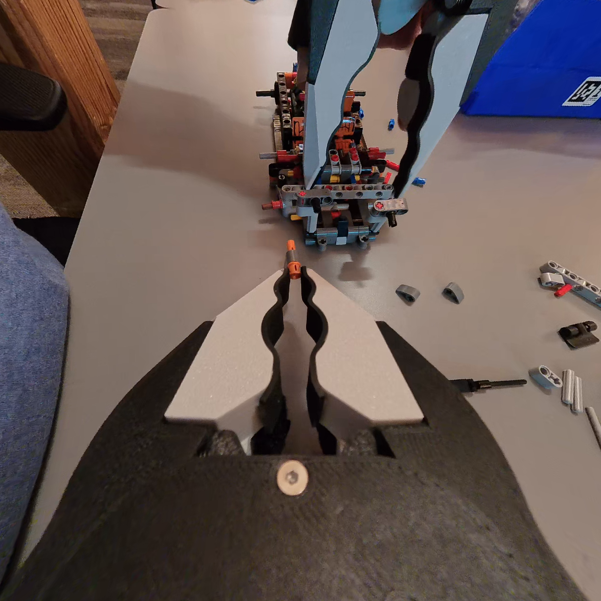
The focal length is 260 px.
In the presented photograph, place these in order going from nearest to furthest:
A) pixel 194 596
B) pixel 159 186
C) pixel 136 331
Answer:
pixel 194 596 < pixel 136 331 < pixel 159 186

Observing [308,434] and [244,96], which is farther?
[244,96]

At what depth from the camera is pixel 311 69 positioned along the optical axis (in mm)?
140

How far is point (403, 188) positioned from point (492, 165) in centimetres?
15.9

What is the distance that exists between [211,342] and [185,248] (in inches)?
5.36

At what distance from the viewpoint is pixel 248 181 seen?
234 mm

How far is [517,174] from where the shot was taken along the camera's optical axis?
0.276 m

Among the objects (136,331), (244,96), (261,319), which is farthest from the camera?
(244,96)

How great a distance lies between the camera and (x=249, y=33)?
1.197 feet

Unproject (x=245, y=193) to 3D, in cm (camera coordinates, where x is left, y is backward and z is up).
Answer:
(5.0, -22.7, 9.3)

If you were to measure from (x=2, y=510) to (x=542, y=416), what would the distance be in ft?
0.918

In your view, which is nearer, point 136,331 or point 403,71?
point 136,331

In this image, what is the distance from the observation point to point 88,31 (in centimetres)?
42.2

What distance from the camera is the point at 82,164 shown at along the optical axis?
469 millimetres

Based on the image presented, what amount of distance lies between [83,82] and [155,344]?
513mm

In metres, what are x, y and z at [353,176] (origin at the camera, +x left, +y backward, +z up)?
(-0.041, -0.208, 0.099)

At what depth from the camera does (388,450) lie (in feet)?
0.197

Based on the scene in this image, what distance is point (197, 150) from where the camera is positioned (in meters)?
0.245

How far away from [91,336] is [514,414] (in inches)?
10.44

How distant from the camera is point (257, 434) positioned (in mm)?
147

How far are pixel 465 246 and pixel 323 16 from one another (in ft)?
0.611

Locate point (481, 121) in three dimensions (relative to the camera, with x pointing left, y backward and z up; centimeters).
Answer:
(-21.4, -31.6, 21.5)

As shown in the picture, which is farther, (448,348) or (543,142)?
(543,142)
